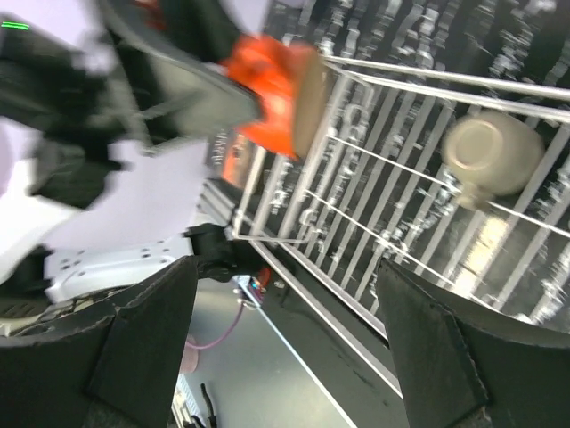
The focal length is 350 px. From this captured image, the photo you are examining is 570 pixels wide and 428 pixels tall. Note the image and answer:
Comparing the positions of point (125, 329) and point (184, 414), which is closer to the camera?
point (125, 329)

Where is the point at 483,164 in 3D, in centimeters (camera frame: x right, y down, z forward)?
(15.4, -4.2, 27.4)

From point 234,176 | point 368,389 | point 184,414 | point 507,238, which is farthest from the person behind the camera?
point 184,414

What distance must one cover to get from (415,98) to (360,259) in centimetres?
22.1

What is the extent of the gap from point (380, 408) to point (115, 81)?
0.45m

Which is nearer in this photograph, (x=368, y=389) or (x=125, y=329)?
(x=125, y=329)

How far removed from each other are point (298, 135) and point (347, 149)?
0.34 m

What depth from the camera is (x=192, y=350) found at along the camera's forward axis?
2.698ft

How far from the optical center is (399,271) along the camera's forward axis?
0.12m

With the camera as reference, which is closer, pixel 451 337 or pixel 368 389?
pixel 451 337

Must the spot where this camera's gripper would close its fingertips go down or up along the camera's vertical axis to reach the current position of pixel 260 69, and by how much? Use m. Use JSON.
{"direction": "up", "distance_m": 0.093}

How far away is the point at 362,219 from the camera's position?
19.05 inches

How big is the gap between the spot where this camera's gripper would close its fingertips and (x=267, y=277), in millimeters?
489

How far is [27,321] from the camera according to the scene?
45.1cm

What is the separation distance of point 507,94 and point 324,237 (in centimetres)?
29.5

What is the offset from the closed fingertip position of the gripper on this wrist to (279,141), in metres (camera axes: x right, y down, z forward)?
(-0.003, -0.062, 0.046)

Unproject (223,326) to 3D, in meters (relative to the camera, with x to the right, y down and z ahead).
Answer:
(-0.139, 0.232, 0.741)

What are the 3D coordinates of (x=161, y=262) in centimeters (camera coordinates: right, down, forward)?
(-18.7, 6.6, 51.3)

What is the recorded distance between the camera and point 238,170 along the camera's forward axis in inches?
28.32

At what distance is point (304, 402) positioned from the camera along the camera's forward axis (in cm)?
53.6

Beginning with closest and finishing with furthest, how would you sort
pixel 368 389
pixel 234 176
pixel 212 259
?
pixel 368 389 → pixel 212 259 → pixel 234 176

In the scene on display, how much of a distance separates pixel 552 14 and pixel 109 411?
17.88 inches

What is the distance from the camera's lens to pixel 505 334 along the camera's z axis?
2.58 inches

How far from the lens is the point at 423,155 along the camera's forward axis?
1.385 feet

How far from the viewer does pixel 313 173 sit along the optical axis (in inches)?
22.42

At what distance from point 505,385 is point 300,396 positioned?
21.56 inches

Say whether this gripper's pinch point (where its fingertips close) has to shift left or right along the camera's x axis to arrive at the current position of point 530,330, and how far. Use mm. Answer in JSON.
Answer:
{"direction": "right", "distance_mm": 51}
